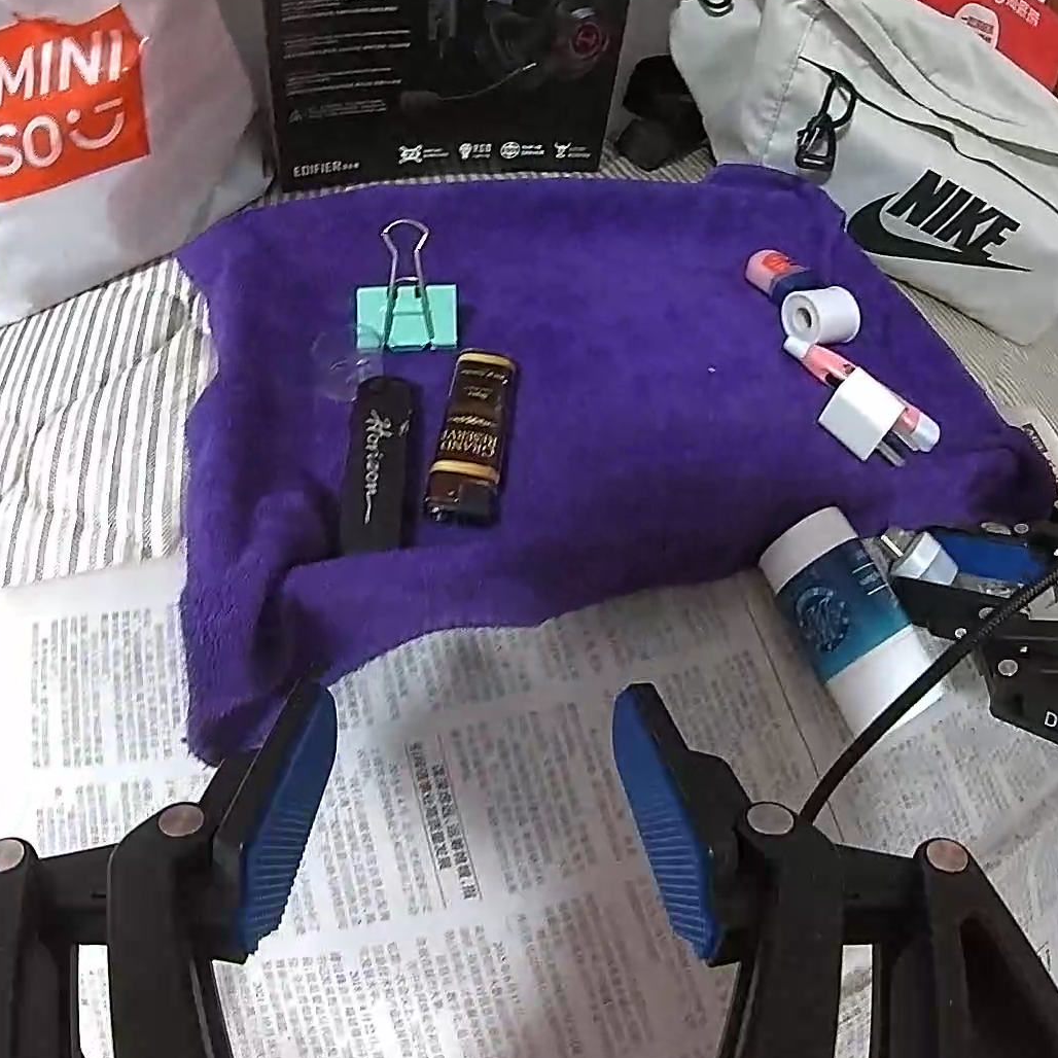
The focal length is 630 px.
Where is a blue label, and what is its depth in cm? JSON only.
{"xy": [842, 608], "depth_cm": 17.0}
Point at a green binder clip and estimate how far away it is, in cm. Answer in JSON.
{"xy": [413, 315], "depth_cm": 24.6}
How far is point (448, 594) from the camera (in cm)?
17.3
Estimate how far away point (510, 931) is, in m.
0.145
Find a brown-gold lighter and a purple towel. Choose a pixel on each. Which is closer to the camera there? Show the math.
Brown-gold lighter: pixel (464, 478), depth: about 20.6 cm
Purple towel: pixel (665, 450), depth: about 22.9 cm
Compare the depths: 20.6 < 22.9
Closer: brown-gold lighter
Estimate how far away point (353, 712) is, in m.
0.178
